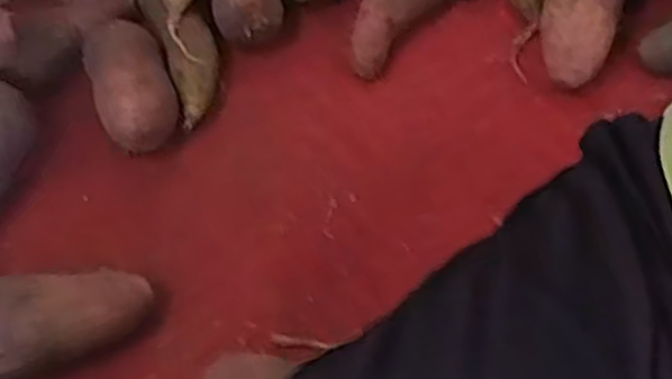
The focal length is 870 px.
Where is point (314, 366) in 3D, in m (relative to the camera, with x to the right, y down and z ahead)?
(-0.009, 0.072, 0.359)

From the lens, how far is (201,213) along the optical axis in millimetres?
786

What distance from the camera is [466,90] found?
0.849 m

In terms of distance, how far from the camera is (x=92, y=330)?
0.702 meters

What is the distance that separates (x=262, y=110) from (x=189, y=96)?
0.070m

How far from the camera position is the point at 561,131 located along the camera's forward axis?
82.0 cm

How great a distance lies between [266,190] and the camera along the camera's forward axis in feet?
2.635

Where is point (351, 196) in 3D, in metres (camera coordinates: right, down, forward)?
(0.014, 0.006, 0.786)

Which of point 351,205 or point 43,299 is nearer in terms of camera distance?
point 43,299

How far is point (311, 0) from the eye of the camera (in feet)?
2.847

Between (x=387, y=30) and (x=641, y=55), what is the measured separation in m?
0.253

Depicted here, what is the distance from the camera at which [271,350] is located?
712 millimetres

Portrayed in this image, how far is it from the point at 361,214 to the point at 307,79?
15.4 centimetres

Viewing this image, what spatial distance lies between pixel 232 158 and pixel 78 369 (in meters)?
0.228

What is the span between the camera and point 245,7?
0.813 meters

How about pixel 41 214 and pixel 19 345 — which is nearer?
pixel 19 345

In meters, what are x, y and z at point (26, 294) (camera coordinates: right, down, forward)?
(-0.239, 0.081, 0.684)

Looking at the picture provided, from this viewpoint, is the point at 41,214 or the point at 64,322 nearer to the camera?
the point at 64,322

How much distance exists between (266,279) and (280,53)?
0.731 ft

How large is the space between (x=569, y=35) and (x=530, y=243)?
0.457m

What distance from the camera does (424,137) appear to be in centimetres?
82.1
